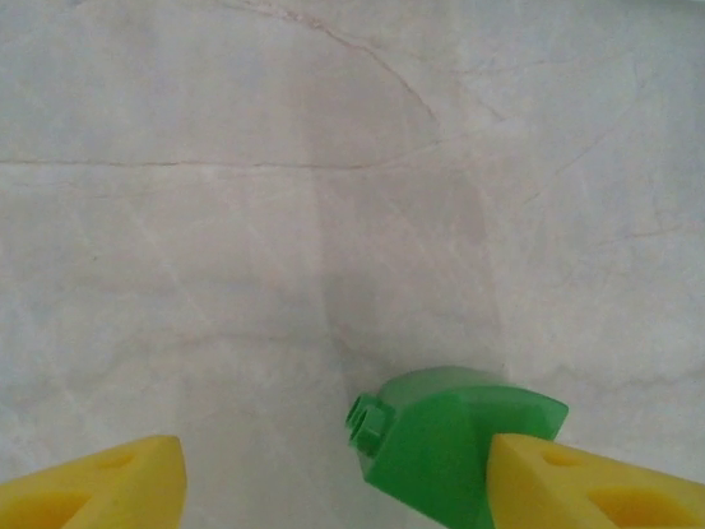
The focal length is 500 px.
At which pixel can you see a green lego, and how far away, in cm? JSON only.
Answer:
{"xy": [441, 456], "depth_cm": 9.5}

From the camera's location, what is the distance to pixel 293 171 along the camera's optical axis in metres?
0.130

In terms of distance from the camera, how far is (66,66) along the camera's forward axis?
0.421ft

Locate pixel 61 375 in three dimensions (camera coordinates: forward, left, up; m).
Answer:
(0.121, 0.073, -0.028)

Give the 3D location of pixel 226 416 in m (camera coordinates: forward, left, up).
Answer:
(0.123, 0.031, -0.038)

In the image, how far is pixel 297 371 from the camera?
125 millimetres

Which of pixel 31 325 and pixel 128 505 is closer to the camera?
pixel 128 505

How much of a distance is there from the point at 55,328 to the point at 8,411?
2.3 centimetres

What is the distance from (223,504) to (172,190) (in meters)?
0.080

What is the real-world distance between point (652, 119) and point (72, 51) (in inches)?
6.12

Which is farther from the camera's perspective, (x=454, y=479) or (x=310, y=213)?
(x=310, y=213)

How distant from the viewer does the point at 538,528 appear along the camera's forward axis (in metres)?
0.073

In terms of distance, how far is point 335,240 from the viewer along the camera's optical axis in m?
0.129

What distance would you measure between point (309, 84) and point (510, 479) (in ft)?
0.340

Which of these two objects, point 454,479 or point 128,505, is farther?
point 454,479

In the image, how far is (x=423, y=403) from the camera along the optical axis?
0.314 ft

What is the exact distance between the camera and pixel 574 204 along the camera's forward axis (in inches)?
5.26

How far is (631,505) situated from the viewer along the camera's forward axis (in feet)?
0.234
